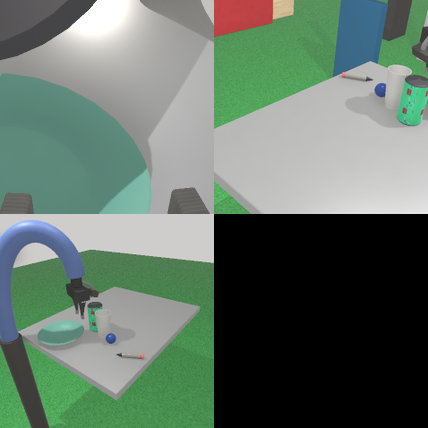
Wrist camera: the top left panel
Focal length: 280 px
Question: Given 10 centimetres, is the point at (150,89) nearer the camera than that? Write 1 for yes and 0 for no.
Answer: 0

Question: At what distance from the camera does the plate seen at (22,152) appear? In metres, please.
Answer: 0.188 metres

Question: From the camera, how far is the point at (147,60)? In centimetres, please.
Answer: 17.7 centimetres

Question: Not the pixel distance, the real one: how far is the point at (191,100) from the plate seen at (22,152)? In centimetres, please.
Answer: 12.5 centimetres

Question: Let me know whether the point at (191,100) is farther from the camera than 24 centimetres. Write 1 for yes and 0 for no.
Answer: 0

